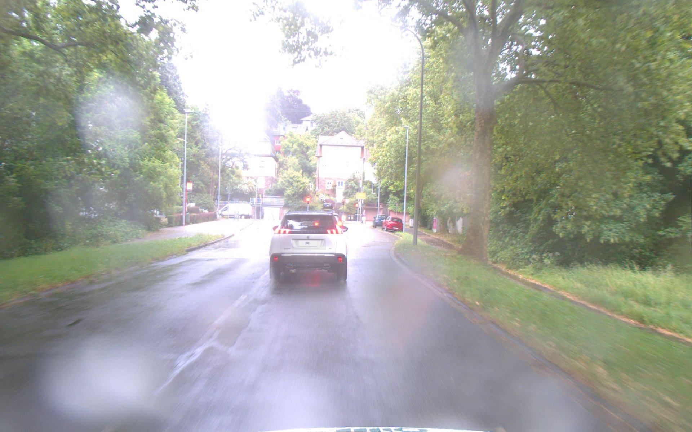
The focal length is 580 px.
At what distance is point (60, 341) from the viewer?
696 centimetres

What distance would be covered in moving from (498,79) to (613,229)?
9.75m

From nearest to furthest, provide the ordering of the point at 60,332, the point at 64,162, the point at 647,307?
the point at 60,332
the point at 647,307
the point at 64,162

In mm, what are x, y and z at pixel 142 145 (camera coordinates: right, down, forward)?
(-11899, -3625, 33178)

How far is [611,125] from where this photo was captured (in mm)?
18864

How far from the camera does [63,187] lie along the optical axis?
24628mm

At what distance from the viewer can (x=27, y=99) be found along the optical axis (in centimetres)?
2072

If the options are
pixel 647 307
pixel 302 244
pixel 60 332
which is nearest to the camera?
pixel 60 332

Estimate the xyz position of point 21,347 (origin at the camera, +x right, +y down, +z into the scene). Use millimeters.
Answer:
(-3795, 1477, 6695)

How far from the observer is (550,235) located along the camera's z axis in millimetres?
32074

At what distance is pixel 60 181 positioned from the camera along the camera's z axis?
21.6m

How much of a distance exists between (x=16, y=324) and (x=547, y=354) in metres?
6.81

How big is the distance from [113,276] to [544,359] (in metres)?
10.6

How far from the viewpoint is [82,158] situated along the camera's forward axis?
25838mm

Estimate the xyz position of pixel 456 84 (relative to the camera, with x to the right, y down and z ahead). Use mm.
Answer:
(4522, -5259, 25103)

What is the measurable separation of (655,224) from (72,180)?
28.0 metres

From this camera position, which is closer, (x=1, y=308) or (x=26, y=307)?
(x=1, y=308)

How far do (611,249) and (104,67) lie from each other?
24.1 meters

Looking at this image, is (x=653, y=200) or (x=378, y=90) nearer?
(x=653, y=200)

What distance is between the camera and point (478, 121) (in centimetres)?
1932

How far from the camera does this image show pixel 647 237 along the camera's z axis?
2832 centimetres

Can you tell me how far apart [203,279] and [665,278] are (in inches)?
680

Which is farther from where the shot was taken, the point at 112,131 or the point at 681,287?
the point at 112,131
